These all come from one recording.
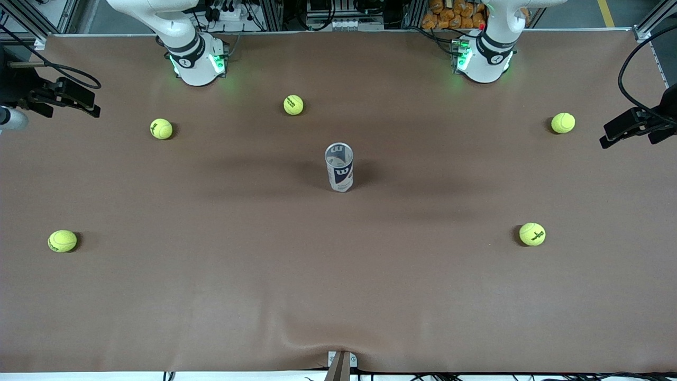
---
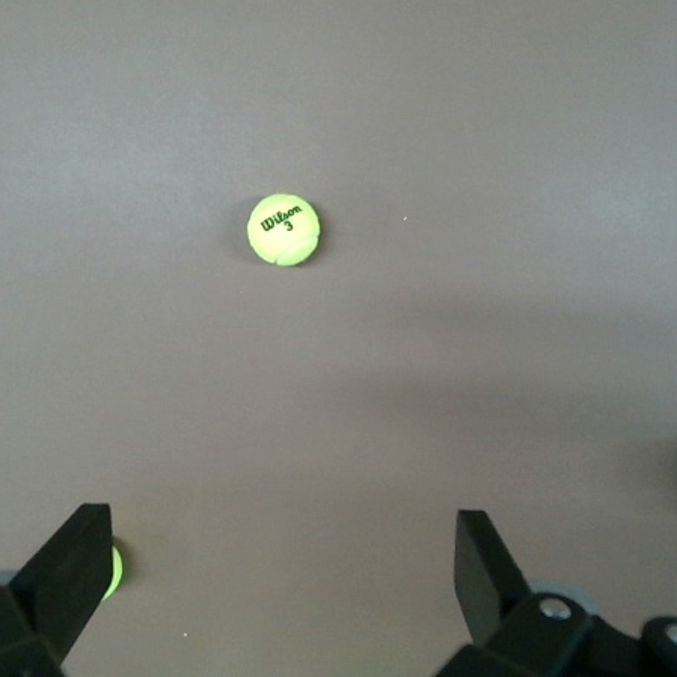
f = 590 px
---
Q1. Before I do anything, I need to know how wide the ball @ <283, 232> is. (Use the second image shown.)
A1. Maybe 2.8 inches.

